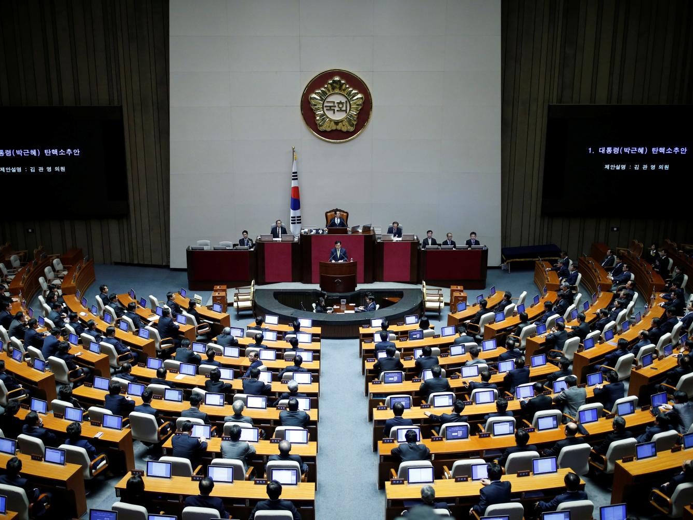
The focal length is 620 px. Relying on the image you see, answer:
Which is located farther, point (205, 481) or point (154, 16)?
point (154, 16)

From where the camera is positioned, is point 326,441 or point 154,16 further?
point 154,16

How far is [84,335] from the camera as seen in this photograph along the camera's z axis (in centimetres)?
1096

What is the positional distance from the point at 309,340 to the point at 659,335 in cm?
632

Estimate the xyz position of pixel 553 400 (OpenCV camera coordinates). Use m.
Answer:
(3.01, 2.03, 8.99)

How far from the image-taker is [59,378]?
10118 millimetres

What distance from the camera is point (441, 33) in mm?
17725

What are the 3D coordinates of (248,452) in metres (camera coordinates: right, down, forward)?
(-1.17, 2.31, 7.37)

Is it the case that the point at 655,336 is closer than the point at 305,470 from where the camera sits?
No

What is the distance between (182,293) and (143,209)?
486 centimetres

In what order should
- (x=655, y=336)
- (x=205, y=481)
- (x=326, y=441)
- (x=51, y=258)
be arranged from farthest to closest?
(x=51, y=258) > (x=655, y=336) > (x=326, y=441) > (x=205, y=481)

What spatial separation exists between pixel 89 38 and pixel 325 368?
12.6m

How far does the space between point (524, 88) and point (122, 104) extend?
12069 millimetres

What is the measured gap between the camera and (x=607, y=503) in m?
7.48

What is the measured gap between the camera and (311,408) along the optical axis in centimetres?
902

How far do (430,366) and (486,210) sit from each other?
31.6ft

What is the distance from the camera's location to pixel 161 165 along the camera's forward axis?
18729 mm

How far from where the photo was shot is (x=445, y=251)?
16.5 m

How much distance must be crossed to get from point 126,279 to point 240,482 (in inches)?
490

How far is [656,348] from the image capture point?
1050 cm

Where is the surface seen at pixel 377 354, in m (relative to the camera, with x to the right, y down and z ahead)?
(0.55, 1.67, 10.83)

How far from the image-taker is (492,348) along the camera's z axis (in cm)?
1122

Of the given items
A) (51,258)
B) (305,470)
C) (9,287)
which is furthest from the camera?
(51,258)
